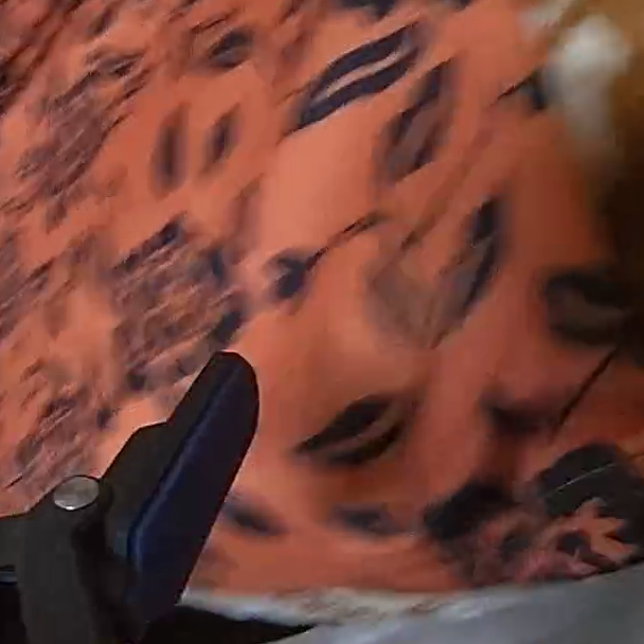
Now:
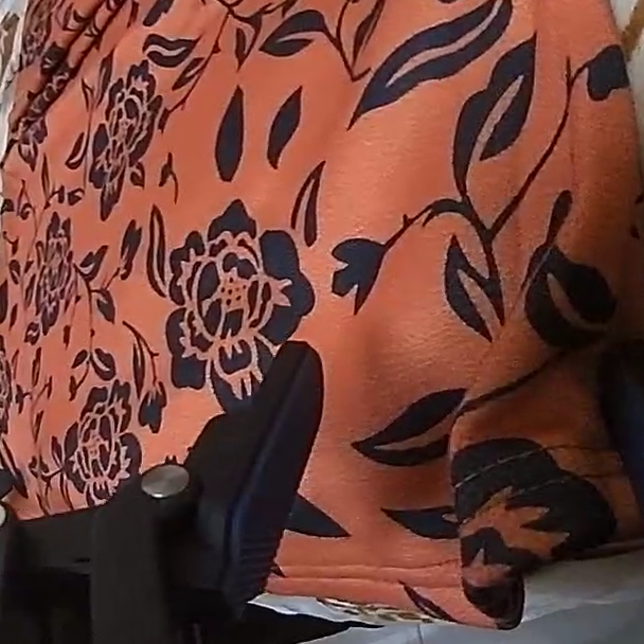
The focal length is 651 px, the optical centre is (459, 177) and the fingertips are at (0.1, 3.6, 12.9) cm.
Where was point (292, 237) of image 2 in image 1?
[230, 250]
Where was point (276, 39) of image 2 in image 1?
[214, 55]
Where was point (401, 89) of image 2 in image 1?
[331, 107]
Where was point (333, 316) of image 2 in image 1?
[267, 327]
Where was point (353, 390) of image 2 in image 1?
[288, 397]
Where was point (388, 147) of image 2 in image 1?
[318, 163]
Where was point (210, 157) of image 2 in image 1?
[152, 171]
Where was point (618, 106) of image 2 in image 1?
[528, 130]
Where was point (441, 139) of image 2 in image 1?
[368, 156]
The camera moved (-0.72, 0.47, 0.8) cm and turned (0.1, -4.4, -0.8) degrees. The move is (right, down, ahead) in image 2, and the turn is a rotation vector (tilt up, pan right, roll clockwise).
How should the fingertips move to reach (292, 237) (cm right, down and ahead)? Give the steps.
Same point in image 1: (230, 250)
Lens distortion: too large to triangulate
Depth by eye: about 18.9 cm
Right of the camera: about -5.0 cm
Down from the camera: about 1.8 cm
From the fingertips = (right, down, depth) - fingertips = (-5.0, 1.8, 18.9) - (0.1, 3.6, 12.9) = (-5.1, -1.8, 6.0) cm
Is that point where the fingertips would close? no
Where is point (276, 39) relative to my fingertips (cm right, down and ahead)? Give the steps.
Same point in image 1: (214, 55)
Lens distortion: too large to triangulate
Depth by eye: about 22.3 cm
Right of the camera: about -6.5 cm
Down from the camera: about -4.9 cm
From the fingertips = (right, down, depth) - fingertips = (-6.5, -4.9, 22.3) - (0.1, 3.6, 12.9) = (-6.6, -8.5, 9.4) cm
Is that point where the fingertips would close? no
